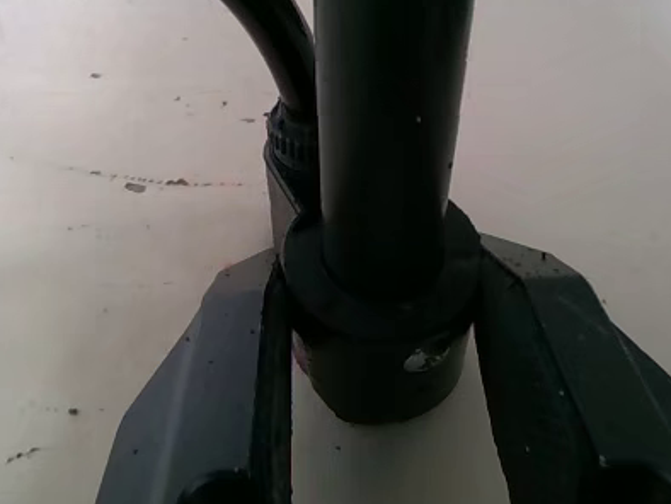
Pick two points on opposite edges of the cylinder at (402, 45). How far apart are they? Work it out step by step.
Actual span ≈ 1.5 cm
Opposite edges: (315, 45), (467, 45)
Apparent span = 467 − 315 = 152 px
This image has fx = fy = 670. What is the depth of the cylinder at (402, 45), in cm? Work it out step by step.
Depth = focal length × actual span ÷ apparent span = 670 × 1.5 ÷ 152 = 6.6 cm
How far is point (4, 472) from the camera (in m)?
0.09
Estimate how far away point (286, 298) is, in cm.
8.5
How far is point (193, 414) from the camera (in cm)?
6.3
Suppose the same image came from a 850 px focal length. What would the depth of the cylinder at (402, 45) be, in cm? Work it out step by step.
Depth = focal length × actual span ÷ apparent span = 850 × 1.5 ÷ 152 = 8.4 cm
